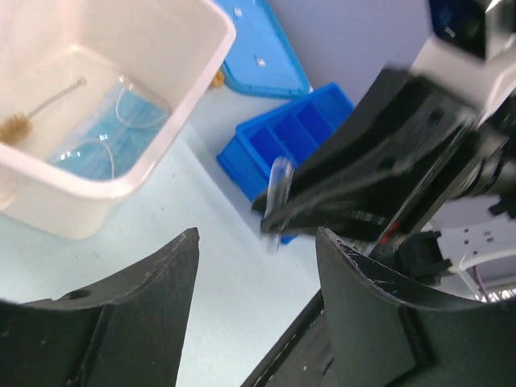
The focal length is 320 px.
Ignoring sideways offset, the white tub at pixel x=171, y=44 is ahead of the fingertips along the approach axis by 37.9 cm.
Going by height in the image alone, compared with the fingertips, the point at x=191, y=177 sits higher.
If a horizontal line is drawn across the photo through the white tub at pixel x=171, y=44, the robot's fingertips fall below it.
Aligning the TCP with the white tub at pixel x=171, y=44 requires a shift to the left.
